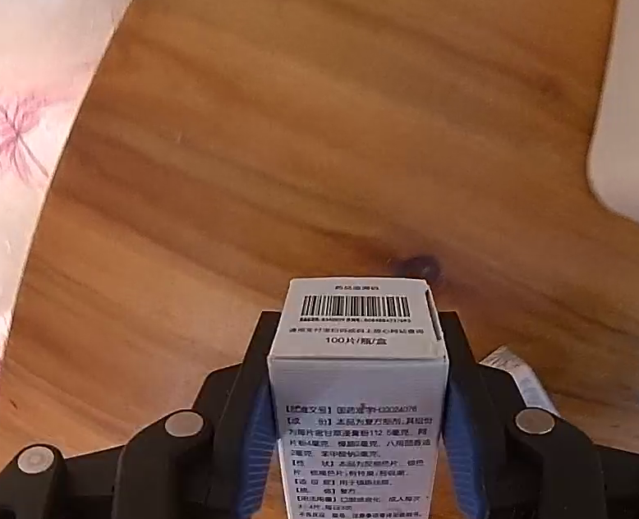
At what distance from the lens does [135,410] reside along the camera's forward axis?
214 millimetres

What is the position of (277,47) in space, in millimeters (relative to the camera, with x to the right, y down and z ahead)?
(-21, -99, 222)

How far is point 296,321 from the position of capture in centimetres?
11.1

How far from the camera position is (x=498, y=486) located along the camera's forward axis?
7.2 centimetres

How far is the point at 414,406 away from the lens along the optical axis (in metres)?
0.100

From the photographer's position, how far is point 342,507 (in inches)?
4.38

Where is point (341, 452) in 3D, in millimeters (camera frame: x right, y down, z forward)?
(4, 42, 105)

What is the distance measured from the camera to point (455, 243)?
25.0 cm

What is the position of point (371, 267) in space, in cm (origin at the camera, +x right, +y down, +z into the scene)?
(2.5, 0.4, 24.2)

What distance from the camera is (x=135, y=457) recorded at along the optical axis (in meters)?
0.075

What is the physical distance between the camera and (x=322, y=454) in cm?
10.6

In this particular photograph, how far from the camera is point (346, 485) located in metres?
0.109

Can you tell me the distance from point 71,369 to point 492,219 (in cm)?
21.7

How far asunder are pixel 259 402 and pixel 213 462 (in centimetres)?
1.7

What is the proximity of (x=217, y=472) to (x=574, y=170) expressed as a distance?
246mm

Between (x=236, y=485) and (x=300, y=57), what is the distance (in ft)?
0.658

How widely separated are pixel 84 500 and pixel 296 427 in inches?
1.88

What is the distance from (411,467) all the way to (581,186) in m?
0.205
